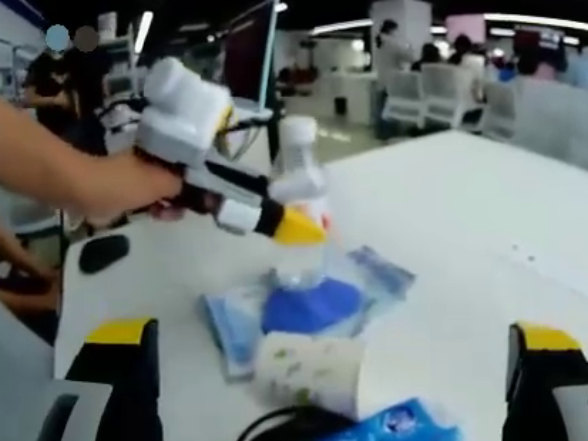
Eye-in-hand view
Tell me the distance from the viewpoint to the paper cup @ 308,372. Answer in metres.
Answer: Approx. 0.187m.
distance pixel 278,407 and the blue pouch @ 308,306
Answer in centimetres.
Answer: Approx. 11.7cm.
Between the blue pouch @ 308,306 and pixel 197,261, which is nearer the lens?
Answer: The blue pouch @ 308,306.
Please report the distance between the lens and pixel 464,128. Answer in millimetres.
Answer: Approx. 2172mm.
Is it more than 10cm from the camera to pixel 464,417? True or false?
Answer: True.
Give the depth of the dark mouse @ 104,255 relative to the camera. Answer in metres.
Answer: Approx. 0.412m.
